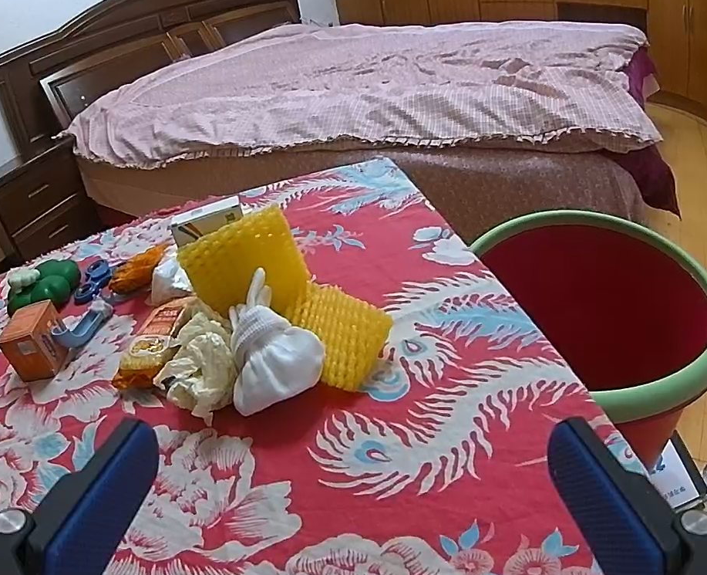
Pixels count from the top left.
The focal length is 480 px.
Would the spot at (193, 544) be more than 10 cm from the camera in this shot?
yep
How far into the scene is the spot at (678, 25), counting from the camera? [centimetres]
192.4
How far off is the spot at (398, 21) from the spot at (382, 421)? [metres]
3.448
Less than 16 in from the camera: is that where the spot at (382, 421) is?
yep
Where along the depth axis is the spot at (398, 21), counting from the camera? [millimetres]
3040
